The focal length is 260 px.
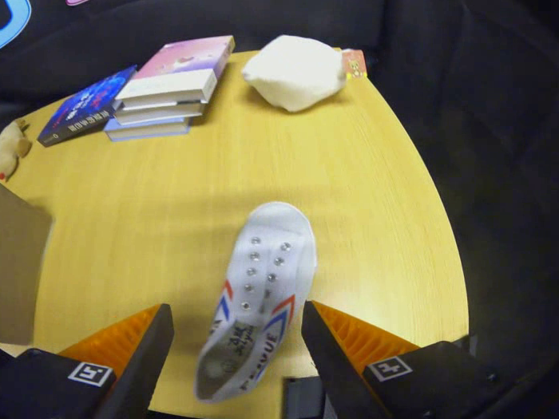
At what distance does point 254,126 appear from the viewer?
0.40 meters

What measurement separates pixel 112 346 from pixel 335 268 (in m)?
0.23

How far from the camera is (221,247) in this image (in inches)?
11.49

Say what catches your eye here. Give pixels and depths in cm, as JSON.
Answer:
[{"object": "white canvas shoe", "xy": [259, 292], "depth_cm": 21.8}, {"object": "pale wooden table", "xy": [168, 212], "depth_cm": 32.1}]

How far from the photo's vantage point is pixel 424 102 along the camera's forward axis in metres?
0.68

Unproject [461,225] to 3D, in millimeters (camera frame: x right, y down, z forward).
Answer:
(584, 58, 683)

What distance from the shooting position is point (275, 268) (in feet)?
0.77

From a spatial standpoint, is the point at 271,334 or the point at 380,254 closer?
the point at 271,334

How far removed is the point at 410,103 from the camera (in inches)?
29.09

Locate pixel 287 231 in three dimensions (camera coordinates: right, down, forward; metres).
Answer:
(0.009, 0.024, 0.256)

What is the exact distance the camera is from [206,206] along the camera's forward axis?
32.4 centimetres

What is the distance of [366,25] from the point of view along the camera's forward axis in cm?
59.1

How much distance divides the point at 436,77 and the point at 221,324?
0.86 m

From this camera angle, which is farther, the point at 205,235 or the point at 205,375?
the point at 205,235

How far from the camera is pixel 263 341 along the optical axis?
190mm

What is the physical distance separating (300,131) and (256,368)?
36.2 centimetres

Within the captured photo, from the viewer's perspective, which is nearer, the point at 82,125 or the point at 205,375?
the point at 205,375

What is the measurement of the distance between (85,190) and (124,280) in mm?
212
